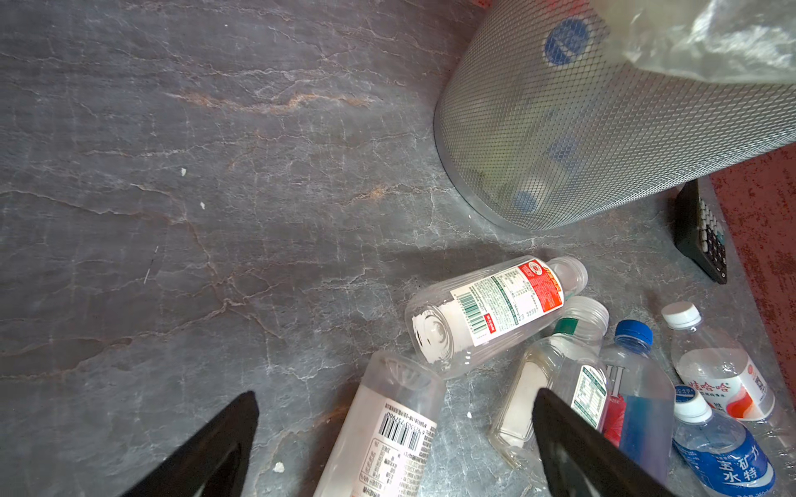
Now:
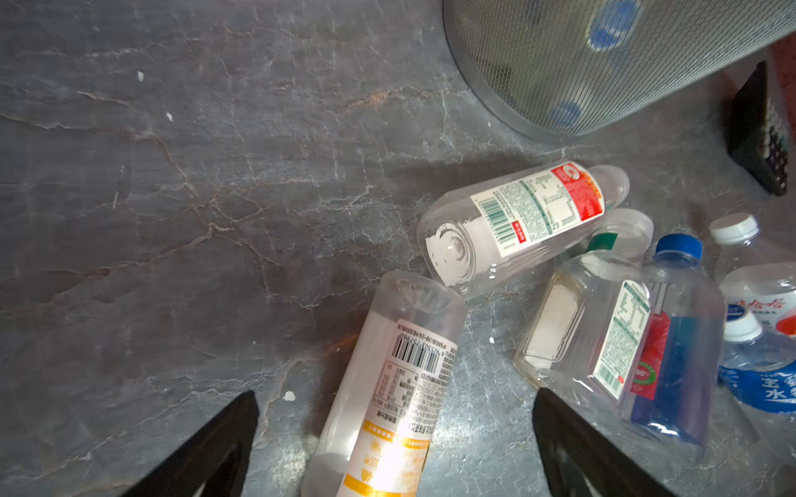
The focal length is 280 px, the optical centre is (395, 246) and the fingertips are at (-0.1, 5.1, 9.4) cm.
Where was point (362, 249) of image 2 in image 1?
[355, 325]
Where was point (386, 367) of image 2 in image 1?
[373, 444]
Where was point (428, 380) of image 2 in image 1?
[409, 458]
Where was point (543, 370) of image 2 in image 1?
[516, 448]
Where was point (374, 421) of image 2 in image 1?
[360, 496]
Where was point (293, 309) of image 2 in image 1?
[290, 380]
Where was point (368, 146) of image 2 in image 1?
[367, 233]
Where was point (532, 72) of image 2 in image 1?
[501, 179]
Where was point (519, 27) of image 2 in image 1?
[491, 149]
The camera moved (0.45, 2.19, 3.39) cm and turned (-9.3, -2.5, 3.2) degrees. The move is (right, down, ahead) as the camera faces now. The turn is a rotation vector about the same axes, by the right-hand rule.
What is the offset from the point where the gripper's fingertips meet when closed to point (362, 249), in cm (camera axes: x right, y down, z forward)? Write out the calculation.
Match in image 1: (355, 325)
Lens distortion: small, but non-square pixels can throw off triangulation
Depth by eye ≈ 20.4 cm
Right of the camera = (x − centre x) × depth ÷ focal length = (362 − 395) × 20.4 ÷ 280 = -2.4 cm
Down from the camera = (y − centre y) × depth ÷ focal length = (249 − 246) × 20.4 ÷ 280 = 0.2 cm
From the fingertips = (right, down, depth) − fingertips = (-2.4, 0.2, 20.4) − (-0.1, 5.1, 9.4) = (-2.3, -4.9, 11.0) cm
Between the fingers? no
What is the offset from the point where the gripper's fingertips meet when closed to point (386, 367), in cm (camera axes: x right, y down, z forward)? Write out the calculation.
Match in image 1: (373, 444)
Lens distortion: small, but non-square pixels can throw off triangulation
Depth by eye ≈ 14.4 cm
Right of the camera ≈ -0.4 cm
Down from the camera ≈ 5.8 cm
From the fingertips = (right, down, depth) − fingertips = (-0.4, 5.8, 14.4) − (-0.1, 5.1, 9.4) = (-0.3, 0.7, 5.0) cm
Between the fingers? no
